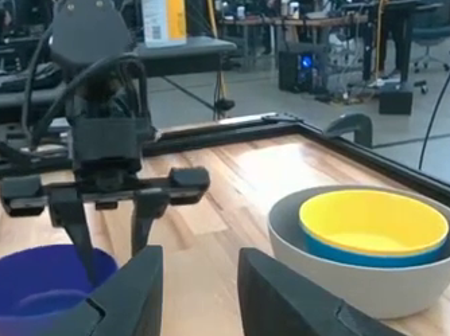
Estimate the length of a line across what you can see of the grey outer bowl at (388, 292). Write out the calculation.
True size: about 15.9 cm
Edge pixels: (291, 193), (448, 285)
Apparent size = sqrt((448 - 291)^2 + (285 - 193)^2) = 182 px
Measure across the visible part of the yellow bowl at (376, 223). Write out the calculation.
True size: about 11.6 cm
Edge pixels: (301, 223), (446, 223)
Apparent size = 446 - 301 = 145 px
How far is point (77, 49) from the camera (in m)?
0.346
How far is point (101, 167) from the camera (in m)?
0.364
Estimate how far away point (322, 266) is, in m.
0.335
